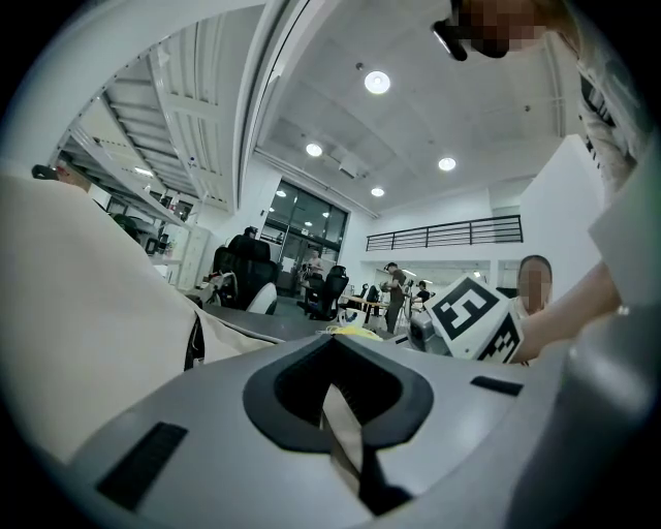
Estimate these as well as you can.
Relative to the camera, the spot at 406,177 sits at a depth of 537 cm.
Relative to the camera, the spot at 416,155 sits at a depth of 436 cm.
Relative to the camera, the spot at 383,260 sits at a depth of 631 cm.
Relative to the camera, the spot at 448,134 sits at a depth of 320 cm.
Relative to the camera, the spot at 444,262 sits at a depth of 444 cm.
Relative to the camera, the spot at 252,217 sits at a depth of 494 cm.
Going straight from the spot at 383,260 to the spot at 406,177 covers 351 cm.
